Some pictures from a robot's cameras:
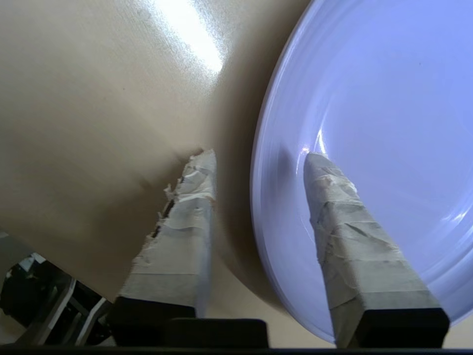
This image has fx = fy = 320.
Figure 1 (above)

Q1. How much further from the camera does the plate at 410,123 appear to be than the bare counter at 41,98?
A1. About 65 mm.

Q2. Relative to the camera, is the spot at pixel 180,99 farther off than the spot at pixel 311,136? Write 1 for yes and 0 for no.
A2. 0

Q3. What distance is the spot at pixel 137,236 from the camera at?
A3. About 129 mm.

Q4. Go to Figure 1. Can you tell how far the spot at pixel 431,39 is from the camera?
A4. It's 152 mm away.

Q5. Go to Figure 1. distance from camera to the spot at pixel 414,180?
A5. It's 179 mm away.

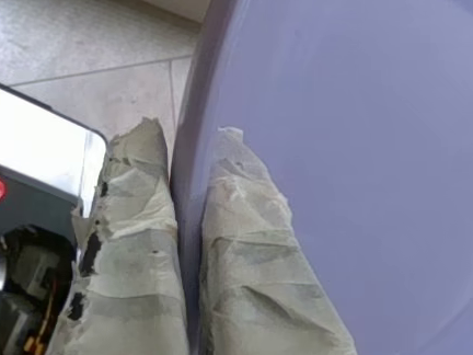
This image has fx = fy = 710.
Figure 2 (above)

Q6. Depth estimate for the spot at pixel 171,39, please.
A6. 1233 mm or so.

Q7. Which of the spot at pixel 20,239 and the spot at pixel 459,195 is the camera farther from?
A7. My answer is the spot at pixel 20,239.

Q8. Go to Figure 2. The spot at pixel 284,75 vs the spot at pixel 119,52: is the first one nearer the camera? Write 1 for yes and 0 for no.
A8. 1

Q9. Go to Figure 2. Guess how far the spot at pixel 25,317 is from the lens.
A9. Maybe 969 mm.

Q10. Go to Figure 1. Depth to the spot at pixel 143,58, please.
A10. That's 108 mm.

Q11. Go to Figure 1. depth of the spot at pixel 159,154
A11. Looks like 121 mm.

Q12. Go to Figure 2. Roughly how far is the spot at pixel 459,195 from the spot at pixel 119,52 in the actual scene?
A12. 1041 mm

